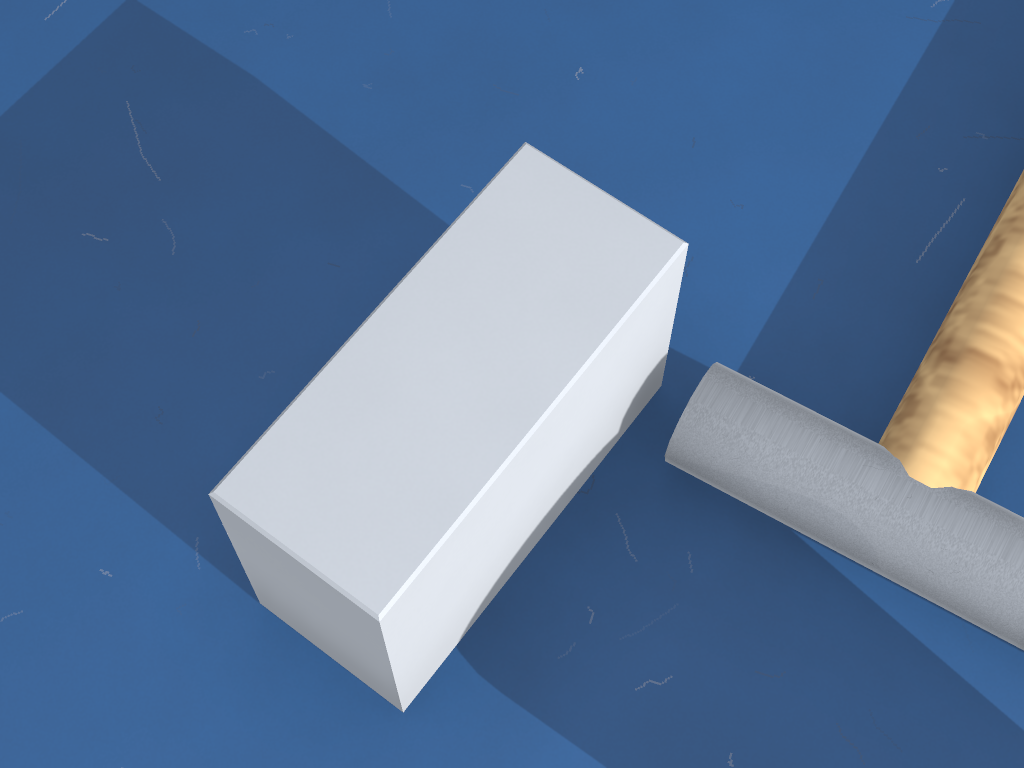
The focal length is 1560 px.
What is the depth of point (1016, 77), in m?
0.437
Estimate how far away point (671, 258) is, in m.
0.330
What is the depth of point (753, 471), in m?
0.362
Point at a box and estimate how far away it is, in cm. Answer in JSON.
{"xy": [456, 423], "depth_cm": 31.3}
